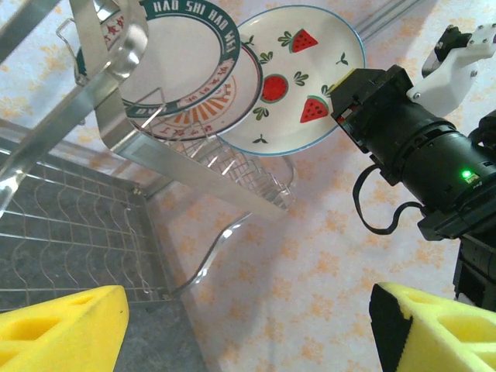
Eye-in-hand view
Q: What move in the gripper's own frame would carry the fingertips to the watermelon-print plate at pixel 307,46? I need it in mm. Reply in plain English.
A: I'd say 73 mm to the right, 64 mm up and 354 mm forward.
